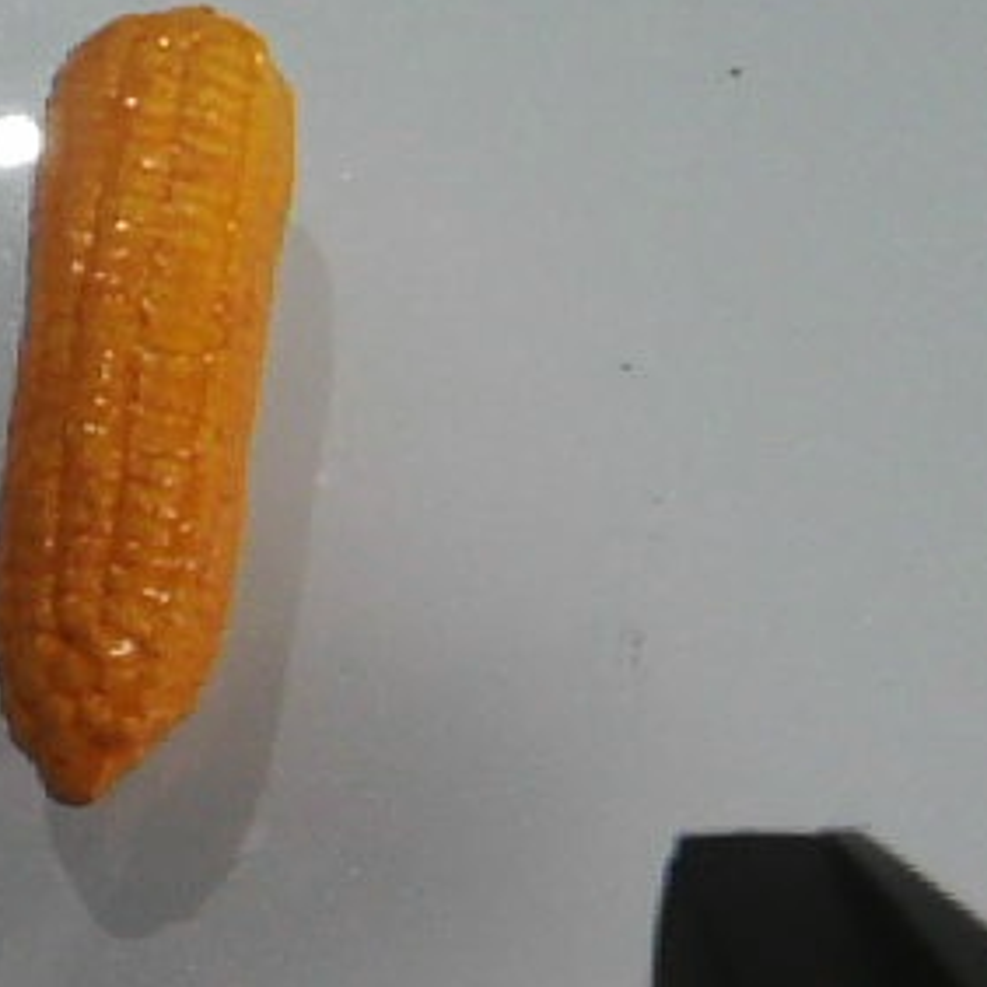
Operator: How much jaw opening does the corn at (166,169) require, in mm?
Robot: 39 millimetres.
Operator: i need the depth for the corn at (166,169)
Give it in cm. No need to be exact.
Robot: 28 centimetres.
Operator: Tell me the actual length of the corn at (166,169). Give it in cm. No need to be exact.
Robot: 13 centimetres.
